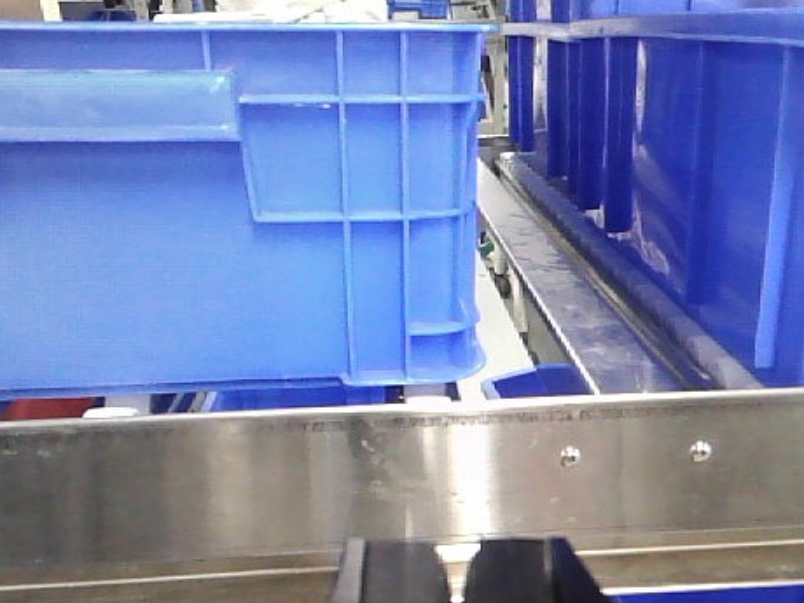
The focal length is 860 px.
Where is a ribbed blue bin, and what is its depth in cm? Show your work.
Location: (189, 198)
Edges: (189, 25), (189, 388)
Size in the image = 388 − 25 = 363 px
Physical size ≈ 15.9 cm
Depth = focal length × physical size / size in the image = 860 × 15.9 / 363 = 37.7 cm
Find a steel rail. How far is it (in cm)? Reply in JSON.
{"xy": [416, 479], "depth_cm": 36.5}
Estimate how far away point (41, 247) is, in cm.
36.9
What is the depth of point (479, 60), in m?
0.362
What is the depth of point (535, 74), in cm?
98.4
